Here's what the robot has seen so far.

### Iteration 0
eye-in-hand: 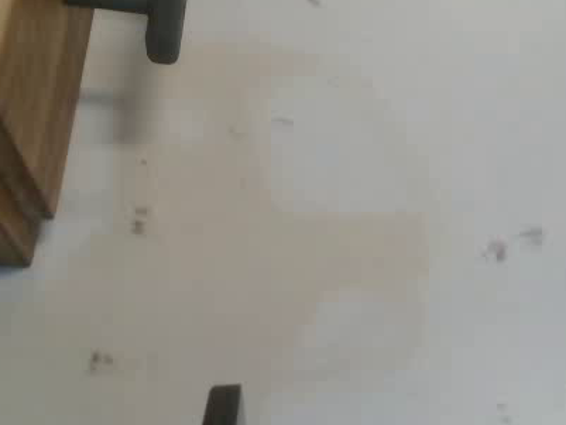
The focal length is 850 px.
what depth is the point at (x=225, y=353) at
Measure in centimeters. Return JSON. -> {"answer_cm": 39.5}
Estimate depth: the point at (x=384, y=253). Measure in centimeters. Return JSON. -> {"answer_cm": 42.1}

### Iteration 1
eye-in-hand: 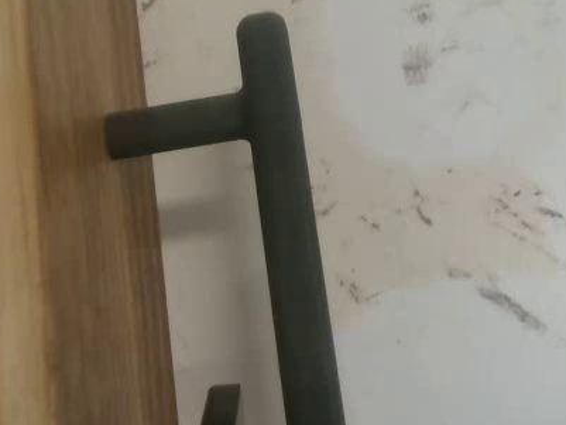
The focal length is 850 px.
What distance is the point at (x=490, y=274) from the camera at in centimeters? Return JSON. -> {"answer_cm": 28.4}
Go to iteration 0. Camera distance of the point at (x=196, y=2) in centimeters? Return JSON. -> {"answer_cm": 48.6}
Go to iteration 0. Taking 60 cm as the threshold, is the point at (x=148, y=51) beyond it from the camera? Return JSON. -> {"answer": false}
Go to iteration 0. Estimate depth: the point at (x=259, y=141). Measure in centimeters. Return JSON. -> {"answer_cm": 44.7}
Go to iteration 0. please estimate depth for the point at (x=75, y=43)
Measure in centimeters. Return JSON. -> {"answer_cm": 43.5}
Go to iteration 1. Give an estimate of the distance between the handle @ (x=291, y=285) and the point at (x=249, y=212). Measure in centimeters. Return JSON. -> {"answer_cm": 8.3}
